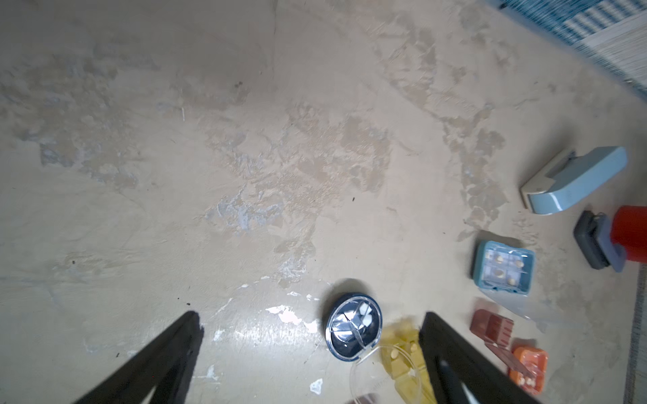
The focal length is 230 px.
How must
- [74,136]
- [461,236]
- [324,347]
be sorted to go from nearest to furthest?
1. [74,136]
2. [324,347]
3. [461,236]

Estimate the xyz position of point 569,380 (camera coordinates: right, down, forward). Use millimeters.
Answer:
(477, 321, 420)

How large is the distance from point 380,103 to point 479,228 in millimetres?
230

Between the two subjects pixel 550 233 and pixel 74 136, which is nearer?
pixel 74 136

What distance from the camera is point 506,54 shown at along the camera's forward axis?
345 mm

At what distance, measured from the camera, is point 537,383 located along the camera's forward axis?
372 mm

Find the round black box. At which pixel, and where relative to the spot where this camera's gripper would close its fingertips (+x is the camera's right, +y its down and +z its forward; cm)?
(353, 327), offset (4.8, 9.4, 17.0)

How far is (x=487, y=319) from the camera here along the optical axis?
13.03 inches

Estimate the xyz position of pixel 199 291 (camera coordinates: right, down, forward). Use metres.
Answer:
(-0.112, 0.088, 0.224)

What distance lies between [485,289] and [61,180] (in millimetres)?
501

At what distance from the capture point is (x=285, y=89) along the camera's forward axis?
9.63 inches

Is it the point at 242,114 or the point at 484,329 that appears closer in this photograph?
the point at 242,114

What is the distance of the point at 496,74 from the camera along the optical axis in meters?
0.339

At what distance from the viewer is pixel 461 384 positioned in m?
0.085

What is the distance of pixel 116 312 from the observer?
20.5cm

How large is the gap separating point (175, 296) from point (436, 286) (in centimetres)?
31.8

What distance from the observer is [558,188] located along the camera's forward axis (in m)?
0.327

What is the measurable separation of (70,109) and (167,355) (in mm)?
232
